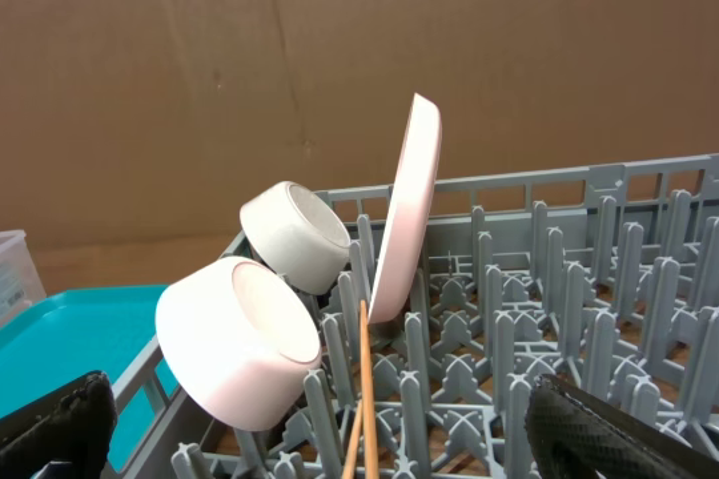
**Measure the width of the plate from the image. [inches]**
0.9

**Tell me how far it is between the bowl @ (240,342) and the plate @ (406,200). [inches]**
5.2

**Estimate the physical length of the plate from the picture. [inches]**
6.1

